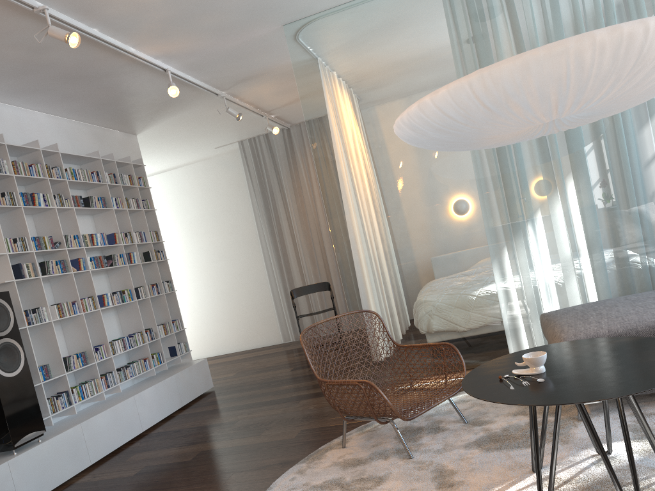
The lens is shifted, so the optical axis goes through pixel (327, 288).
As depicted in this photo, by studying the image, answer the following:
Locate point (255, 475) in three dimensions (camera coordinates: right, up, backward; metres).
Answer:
(-0.40, -1.03, -3.12)

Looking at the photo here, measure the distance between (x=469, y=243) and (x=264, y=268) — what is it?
4363mm

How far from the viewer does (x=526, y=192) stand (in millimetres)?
3828

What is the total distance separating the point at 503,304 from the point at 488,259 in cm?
34

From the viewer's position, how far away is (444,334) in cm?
408

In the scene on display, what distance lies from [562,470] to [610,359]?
1.75ft

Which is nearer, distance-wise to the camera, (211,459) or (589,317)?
(589,317)

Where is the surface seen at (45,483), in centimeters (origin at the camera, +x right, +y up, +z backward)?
(-179, -124, -359)

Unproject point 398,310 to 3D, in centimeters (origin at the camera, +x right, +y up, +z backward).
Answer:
(52, -16, -415)

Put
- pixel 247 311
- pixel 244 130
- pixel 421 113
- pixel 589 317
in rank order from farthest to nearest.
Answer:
pixel 247 311
pixel 244 130
pixel 589 317
pixel 421 113

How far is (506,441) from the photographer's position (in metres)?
2.76

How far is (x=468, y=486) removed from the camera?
7.82 ft

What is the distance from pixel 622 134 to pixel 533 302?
47.8 inches

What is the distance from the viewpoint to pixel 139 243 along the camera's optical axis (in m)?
5.33

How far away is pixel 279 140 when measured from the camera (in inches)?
287

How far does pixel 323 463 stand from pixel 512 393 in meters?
1.36

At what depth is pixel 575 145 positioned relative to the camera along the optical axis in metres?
3.72

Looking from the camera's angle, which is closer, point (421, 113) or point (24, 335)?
point (421, 113)

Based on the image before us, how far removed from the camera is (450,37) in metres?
3.83

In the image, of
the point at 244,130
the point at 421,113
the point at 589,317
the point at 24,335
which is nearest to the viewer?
the point at 421,113

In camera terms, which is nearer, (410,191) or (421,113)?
(421,113)

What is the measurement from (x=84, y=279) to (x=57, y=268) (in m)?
0.34

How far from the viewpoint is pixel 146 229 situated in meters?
5.52
